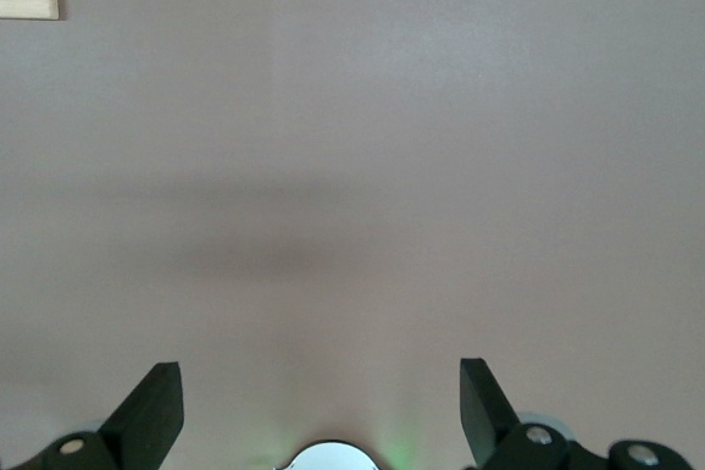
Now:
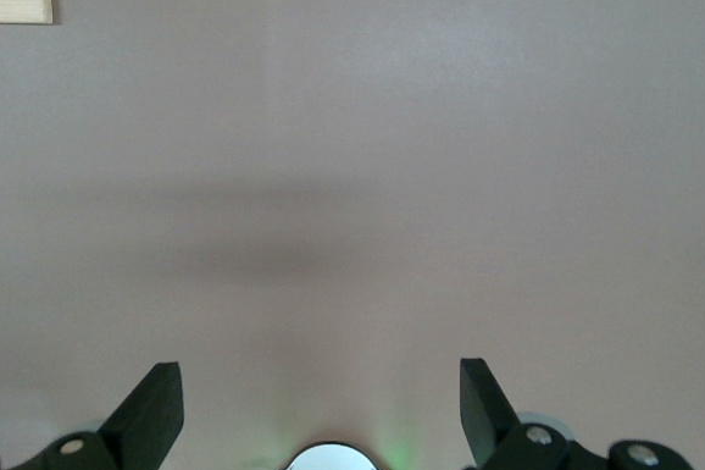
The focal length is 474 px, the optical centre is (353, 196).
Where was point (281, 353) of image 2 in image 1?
[283, 351]
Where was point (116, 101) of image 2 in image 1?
[121, 98]
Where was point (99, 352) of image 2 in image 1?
[101, 348]
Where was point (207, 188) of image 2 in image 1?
[212, 185]
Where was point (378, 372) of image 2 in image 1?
[380, 371]
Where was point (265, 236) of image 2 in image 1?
[268, 234]
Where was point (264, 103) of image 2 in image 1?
[269, 100]
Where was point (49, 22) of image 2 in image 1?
[55, 18]
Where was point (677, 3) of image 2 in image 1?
[684, 4]
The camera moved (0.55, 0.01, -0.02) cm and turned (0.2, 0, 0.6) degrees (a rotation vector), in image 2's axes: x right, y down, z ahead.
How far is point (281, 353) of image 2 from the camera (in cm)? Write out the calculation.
Same point in image 1: (283, 351)
Lens distortion: small
Corrected for the turn = (283, 351) rotated by (-0.2, 0, -0.6) degrees = (285, 354)
Disparity in x = 285 - 281 = 4 px, too small to triangulate
Depth ≈ 69.3 cm
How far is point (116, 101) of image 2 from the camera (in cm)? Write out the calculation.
Same point in image 1: (121, 98)
Lens distortion: small
Corrected for the turn = (121, 98) rotated by (-0.2, 0, -0.6) degrees = (120, 102)
Disparity in x = 120 - 116 = 4 px, too small to triangulate
Depth ≈ 62.5 cm
